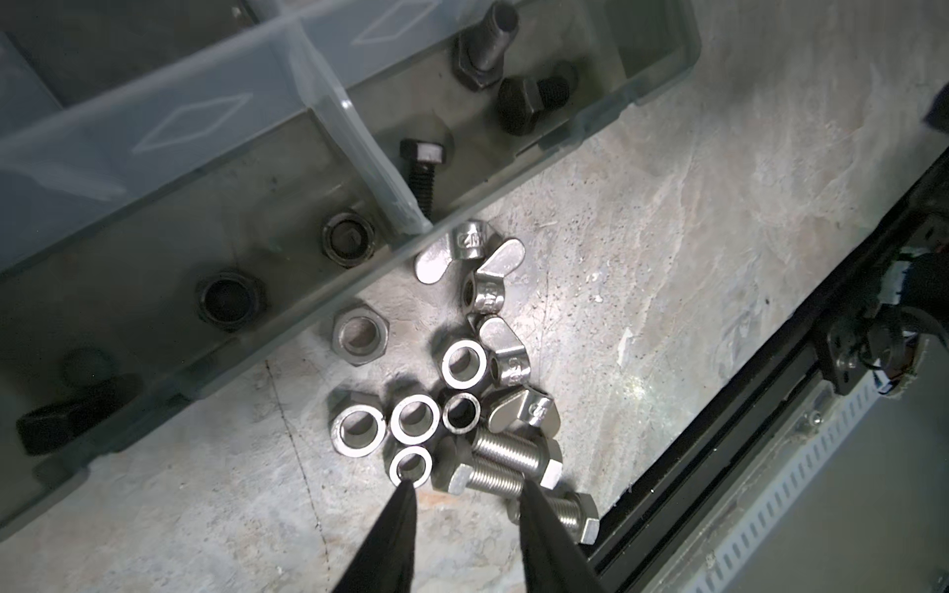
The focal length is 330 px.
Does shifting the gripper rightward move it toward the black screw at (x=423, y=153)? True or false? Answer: False.
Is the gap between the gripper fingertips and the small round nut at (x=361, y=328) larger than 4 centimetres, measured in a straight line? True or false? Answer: True.
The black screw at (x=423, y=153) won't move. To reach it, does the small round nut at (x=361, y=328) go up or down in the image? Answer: Up.
